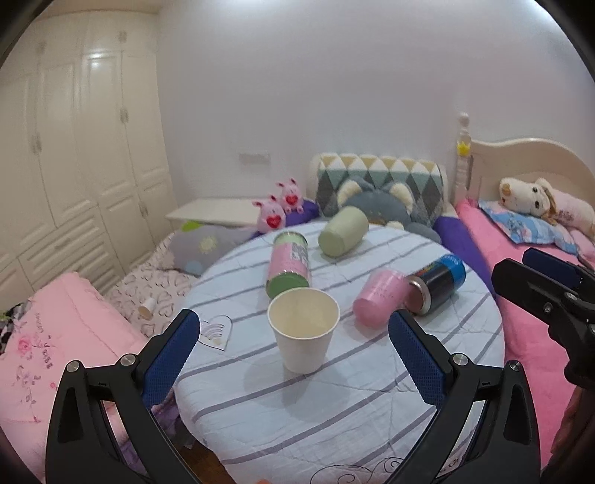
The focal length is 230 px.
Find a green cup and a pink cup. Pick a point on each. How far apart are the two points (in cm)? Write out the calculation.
Green cup: at (343, 231), depth: about 44.1 cm
Pink cup: at (378, 298), depth: about 27.6 cm
Gap in the image plane: about 9.5 cm
Depth gap = 44.1 - 27.6 = 16.5 cm
Distance = sqrt(gap in the image plane^2 + depth gap^2) = sqrt(9.5^2 + 16.5^2) = 19.0 cm
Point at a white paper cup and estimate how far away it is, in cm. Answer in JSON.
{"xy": [303, 329], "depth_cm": 24.9}
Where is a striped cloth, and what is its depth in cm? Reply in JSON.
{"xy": [334, 401], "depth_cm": 20.4}
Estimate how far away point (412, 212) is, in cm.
93.6
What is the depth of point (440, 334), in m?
0.255
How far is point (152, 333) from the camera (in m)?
0.807
